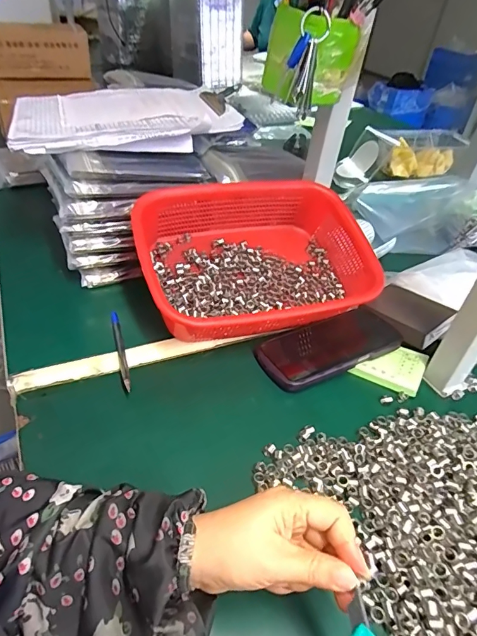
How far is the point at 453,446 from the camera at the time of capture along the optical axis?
0.407 m

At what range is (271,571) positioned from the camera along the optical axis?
248mm

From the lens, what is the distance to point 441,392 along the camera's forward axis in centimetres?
49.3

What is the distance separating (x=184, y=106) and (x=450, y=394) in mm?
526

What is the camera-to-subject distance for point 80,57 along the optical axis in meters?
1.188

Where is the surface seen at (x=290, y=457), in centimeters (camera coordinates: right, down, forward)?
(4.7, 12.9, 39.0)

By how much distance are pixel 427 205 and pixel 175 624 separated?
762 millimetres

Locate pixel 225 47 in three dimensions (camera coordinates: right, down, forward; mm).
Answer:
(-55, -996, 1646)

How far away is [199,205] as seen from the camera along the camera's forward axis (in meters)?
0.576

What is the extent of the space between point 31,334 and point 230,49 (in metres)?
1.506

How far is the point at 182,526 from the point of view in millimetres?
261

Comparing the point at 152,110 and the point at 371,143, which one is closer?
the point at 152,110

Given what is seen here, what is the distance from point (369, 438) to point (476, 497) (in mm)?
96

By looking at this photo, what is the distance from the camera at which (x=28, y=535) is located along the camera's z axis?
256 millimetres

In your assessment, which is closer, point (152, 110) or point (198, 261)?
point (198, 261)

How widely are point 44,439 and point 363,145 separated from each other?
1.033m

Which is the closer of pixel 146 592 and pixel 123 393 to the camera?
pixel 146 592

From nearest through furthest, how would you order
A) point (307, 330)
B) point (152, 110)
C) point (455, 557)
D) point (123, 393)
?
point (455, 557) → point (123, 393) → point (307, 330) → point (152, 110)

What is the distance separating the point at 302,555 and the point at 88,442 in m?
0.232

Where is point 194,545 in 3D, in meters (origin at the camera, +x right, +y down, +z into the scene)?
(-0.027, 0.141, 0.255)

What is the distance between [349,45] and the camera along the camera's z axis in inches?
19.40

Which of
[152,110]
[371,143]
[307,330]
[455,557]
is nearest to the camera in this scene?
[455,557]

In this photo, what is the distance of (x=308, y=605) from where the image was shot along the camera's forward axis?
1.008 feet
